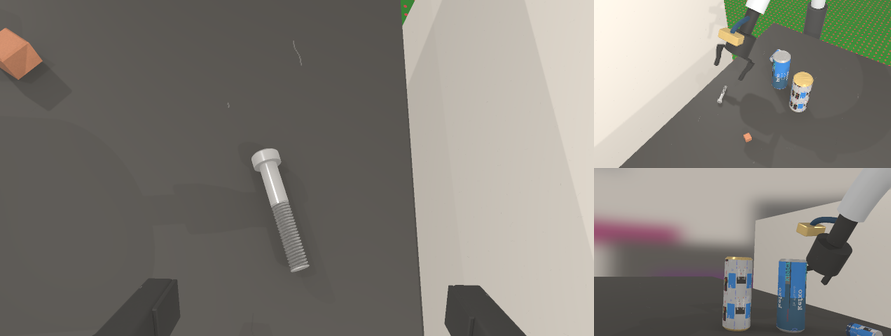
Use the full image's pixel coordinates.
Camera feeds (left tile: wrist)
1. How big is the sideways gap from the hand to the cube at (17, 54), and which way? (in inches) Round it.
Left: 7 in.
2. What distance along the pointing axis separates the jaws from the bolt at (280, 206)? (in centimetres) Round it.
Approximately 7 cm.
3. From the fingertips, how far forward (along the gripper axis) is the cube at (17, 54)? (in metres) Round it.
Approximately 0.10 m.
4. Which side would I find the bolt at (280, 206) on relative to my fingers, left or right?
Left.
